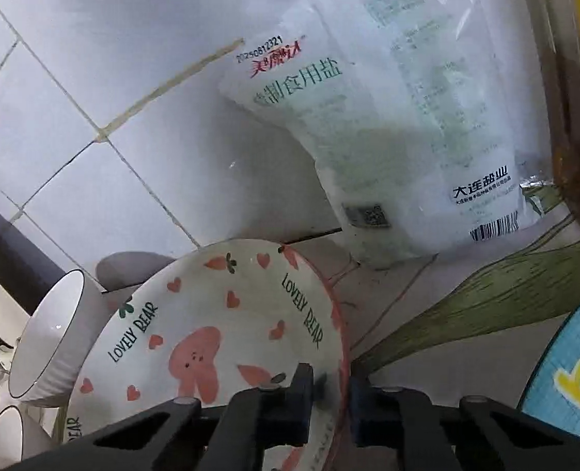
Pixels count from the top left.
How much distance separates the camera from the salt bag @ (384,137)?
Somewhere near 15.1 centimeters.
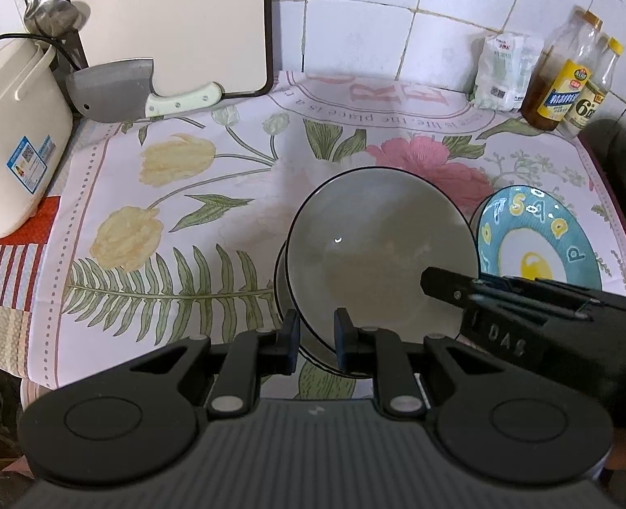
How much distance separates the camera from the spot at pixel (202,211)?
Somewhere near 30.2 centimeters.
